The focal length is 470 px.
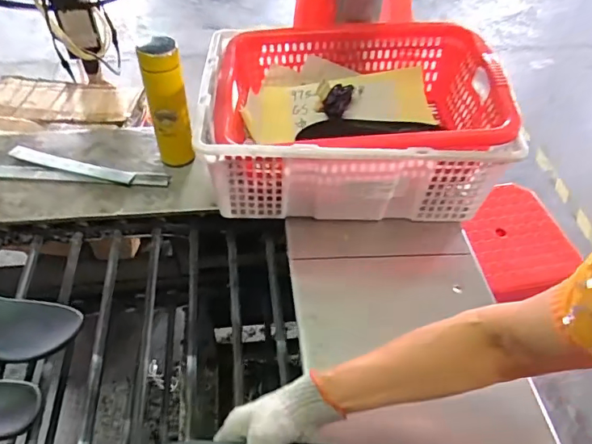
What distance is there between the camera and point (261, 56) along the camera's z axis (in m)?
0.883

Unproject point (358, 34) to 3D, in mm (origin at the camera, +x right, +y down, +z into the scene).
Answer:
(113, -341, 853)

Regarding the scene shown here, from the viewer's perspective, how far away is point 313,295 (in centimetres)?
76.2

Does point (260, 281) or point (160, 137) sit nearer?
point (160, 137)

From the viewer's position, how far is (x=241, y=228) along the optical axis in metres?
0.851

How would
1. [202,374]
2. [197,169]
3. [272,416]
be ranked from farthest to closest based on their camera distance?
[202,374] → [197,169] → [272,416]

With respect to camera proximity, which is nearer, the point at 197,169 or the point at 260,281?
the point at 197,169

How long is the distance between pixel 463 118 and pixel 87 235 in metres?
0.709

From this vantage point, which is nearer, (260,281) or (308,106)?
(308,106)

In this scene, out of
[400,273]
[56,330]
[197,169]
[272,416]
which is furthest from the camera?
[197,169]

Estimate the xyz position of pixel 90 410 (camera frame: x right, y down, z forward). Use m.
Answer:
(-0.270, 0.248, 0.617)

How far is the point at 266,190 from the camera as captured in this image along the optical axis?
28.94 inches

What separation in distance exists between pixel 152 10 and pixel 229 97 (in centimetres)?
207.7

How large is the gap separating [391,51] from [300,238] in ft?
1.317

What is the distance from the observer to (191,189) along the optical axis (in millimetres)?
828

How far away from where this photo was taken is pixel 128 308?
100.7 centimetres

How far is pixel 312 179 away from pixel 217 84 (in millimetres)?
244

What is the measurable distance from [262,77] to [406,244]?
0.423 m

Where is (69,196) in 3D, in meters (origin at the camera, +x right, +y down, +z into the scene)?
(-0.391, -0.044, 0.812)

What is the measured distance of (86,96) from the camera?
1.130m

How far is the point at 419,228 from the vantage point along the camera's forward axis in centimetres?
79.1

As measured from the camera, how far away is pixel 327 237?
2.547 feet

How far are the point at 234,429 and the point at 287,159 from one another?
361 millimetres
